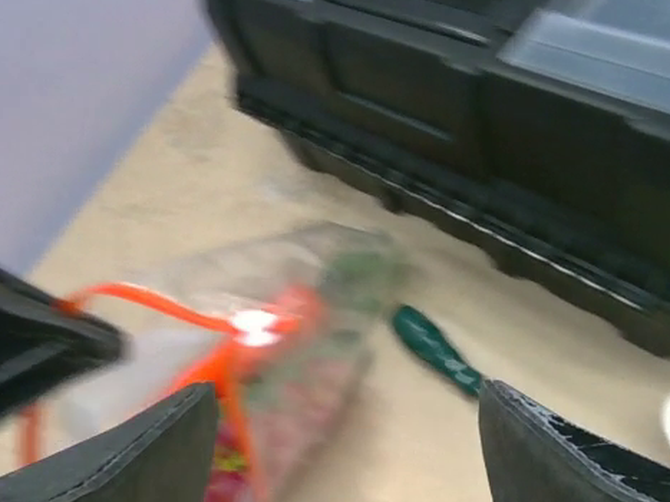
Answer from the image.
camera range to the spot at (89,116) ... 70 centimetres
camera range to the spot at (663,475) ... 8 centimetres
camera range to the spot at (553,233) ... 34 centimetres
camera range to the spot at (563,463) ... 9 centimetres
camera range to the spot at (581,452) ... 9 centimetres
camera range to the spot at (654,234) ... 29 centimetres
